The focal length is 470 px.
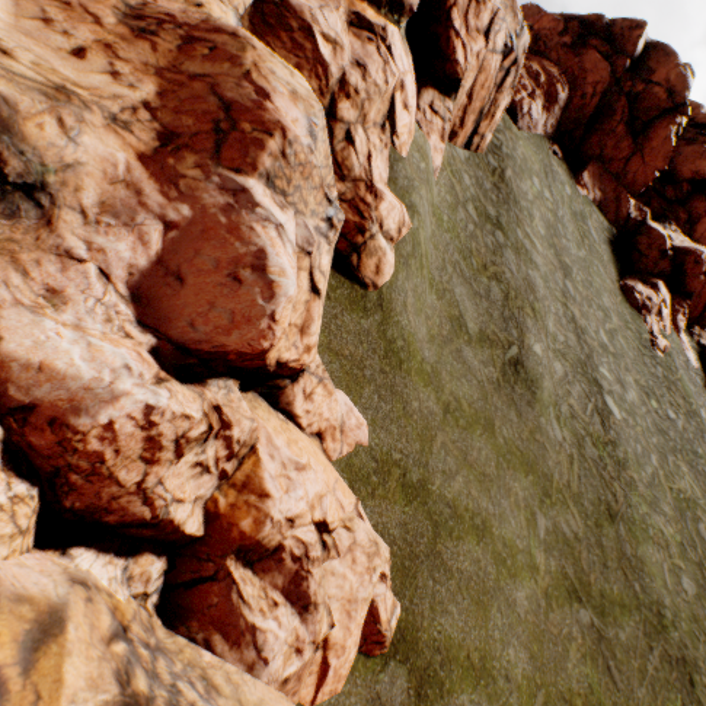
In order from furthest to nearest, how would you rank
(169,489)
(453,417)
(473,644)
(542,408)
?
(542,408)
(453,417)
(473,644)
(169,489)

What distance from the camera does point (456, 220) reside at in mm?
19027

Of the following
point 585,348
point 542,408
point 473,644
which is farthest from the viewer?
point 585,348

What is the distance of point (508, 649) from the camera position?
12899 millimetres

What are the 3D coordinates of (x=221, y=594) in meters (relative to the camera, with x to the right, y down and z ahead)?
(-2.05, 3.83, 7.56)

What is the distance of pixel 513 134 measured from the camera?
91.3 ft

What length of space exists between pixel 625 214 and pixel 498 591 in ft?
114

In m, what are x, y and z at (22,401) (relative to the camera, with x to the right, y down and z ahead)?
(-3.58, 0.52, 5.31)

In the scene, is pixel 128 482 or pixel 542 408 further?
pixel 542 408

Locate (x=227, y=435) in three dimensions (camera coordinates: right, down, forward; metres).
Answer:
(-1.92, 1.28, 7.35)

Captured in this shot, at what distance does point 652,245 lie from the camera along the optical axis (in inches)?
1410

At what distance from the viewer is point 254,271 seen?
22.2ft

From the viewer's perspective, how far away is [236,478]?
799cm

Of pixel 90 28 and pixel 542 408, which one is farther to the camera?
pixel 542 408

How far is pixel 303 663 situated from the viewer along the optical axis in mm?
8267

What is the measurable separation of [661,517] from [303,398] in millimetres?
21373

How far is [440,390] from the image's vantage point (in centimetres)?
1467

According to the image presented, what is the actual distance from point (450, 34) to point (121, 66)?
14515 millimetres

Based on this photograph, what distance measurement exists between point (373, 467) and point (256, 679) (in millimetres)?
5361

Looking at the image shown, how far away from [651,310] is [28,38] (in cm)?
3799

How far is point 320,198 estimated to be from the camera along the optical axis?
328 inches

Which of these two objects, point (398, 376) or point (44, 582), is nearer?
point (44, 582)

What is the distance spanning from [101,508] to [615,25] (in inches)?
1879
